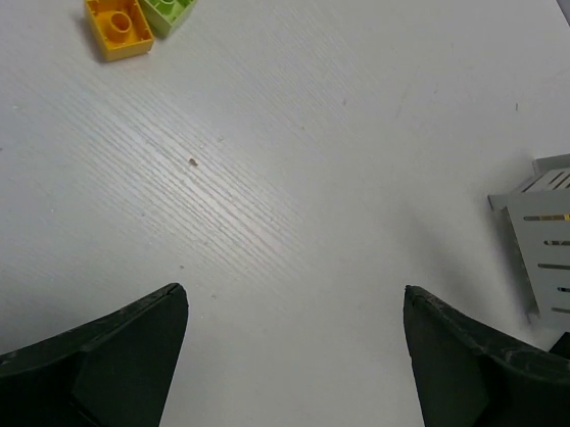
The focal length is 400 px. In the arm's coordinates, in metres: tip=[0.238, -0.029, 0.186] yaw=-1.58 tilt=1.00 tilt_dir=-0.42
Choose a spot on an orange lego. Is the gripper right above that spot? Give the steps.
Orange lego: pixel (119, 25)
Where the gripper would land: (177, 271)
Error right in the picture ≈ -0.042 m
Error up in the picture ≈ 0.168 m
Picture right, in the arm's axes = (cos(yaw), sin(yaw)) = (cos(-1.58), sin(-1.58)) = (-0.009, -1.000)
Picture up, in the arm's axes = (-sin(yaw), cos(yaw)) = (1.000, -0.009)
Move = error right × picture right + error up × picture up = -0.042 × (-0.009, -1.000) + 0.168 × (1.000, -0.009) = (0.168, 0.040) m
Goal = tip + move = (0.238, -0.029) + (0.168, 0.040) = (0.406, 0.011) m
Length of the move = √(0.168² + 0.040²) = 0.173 m
Lined up (within 0.02 m)? 0.173 ≥ 0.02, so no
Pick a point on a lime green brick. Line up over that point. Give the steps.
Lime green brick: pixel (164, 22)
Where the gripper would land: (177, 271)
Error right in the picture ≈ -0.015 m
Error up in the picture ≈ 0.172 m
Picture right, in the arm's axes = (cos(yaw), sin(yaw)) = (cos(-1.58), sin(-1.58)) = (-0.009, -1.000)
Picture up, in the arm's axes = (-sin(yaw), cos(yaw)) = (1.000, -0.009)
Move = error right × picture right + error up × picture up = -0.015 × (-0.009, -1.000) + 0.172 × (1.000, -0.009) = (0.172, 0.013) m
Goal = tip + move = (0.238, -0.029) + (0.172, 0.013) = (0.410, -0.016) m
Length of the move = √(0.172² + 0.013²) = 0.172 m
Lined up before moving (within 0.02 m)? 0.172 ≥ 0.02, so no
